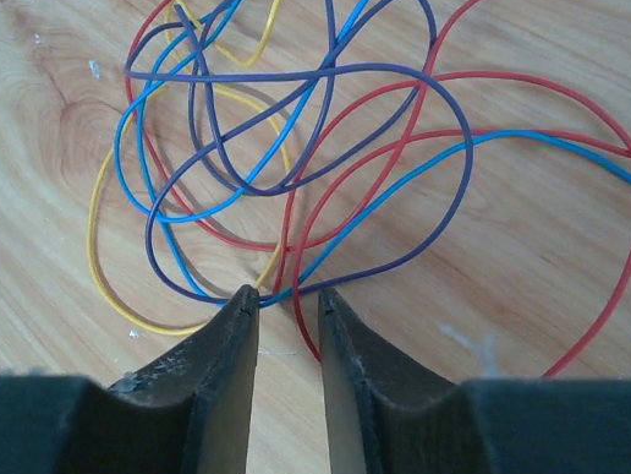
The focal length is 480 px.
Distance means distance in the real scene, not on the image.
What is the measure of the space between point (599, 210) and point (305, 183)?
87 mm

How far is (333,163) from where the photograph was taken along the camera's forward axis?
15.8 cm

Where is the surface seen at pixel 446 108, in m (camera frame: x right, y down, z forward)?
(0.041, -0.040, 0.150)

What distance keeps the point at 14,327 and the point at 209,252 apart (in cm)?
9.4

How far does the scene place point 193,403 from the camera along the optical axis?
2.34 inches

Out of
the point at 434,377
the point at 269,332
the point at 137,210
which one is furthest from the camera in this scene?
the point at 137,210

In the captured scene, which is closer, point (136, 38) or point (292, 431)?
point (292, 431)

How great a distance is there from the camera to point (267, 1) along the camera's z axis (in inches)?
6.87

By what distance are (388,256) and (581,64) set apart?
79 millimetres

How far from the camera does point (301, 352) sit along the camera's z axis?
0.500 ft

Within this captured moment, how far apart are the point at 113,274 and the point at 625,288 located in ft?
0.547

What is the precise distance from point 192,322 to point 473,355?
0.303 feet

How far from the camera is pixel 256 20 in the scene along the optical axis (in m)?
0.175

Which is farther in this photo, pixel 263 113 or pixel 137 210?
pixel 137 210

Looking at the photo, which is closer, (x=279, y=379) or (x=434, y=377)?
(x=434, y=377)

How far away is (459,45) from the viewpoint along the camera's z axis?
0.498 feet

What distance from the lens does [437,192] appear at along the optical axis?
0.483ft

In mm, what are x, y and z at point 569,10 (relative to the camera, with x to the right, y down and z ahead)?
(75, -67, 144)

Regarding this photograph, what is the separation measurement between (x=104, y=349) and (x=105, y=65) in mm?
116

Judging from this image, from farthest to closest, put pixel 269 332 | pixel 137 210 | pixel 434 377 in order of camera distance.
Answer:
1. pixel 137 210
2. pixel 269 332
3. pixel 434 377

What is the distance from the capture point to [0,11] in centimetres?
21.7

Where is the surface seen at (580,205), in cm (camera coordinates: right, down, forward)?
(7.4, -0.9, 13.6)

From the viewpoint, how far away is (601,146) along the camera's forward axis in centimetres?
13.5
